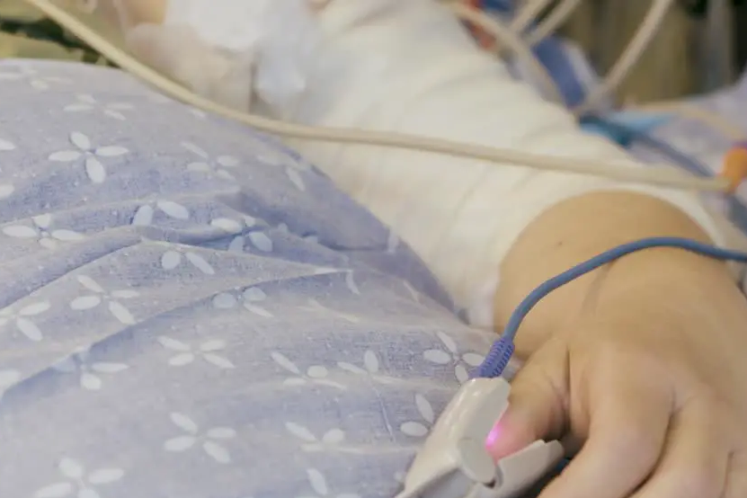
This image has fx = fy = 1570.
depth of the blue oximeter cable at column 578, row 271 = 55.7 centimeters
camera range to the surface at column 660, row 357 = 51.0 centimeters
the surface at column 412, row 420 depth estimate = 50.7 centimeters
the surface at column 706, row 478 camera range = 47.9 centimeters
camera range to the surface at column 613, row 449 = 47.7 centimeters
